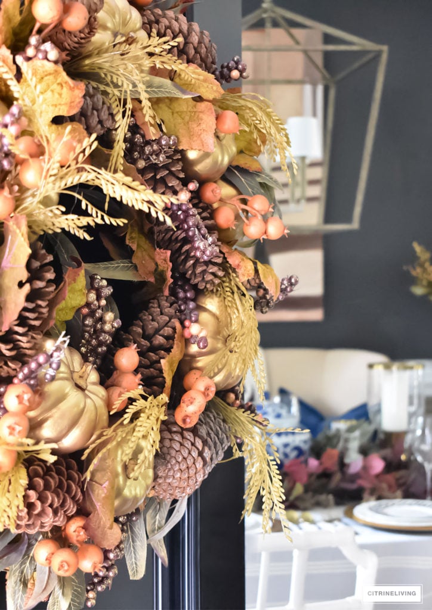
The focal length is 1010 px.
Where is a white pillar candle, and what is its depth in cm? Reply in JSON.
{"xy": [395, 401], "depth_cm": 215.1}
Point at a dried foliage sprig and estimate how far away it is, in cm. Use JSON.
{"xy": [256, 462], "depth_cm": 107.8}
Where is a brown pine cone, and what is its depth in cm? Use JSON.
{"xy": [148, 342], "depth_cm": 104.8}
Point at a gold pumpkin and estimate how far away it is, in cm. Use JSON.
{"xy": [71, 406], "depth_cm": 95.4}
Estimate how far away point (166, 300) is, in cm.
105.6
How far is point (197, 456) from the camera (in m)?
1.02
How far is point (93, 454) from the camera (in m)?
0.98
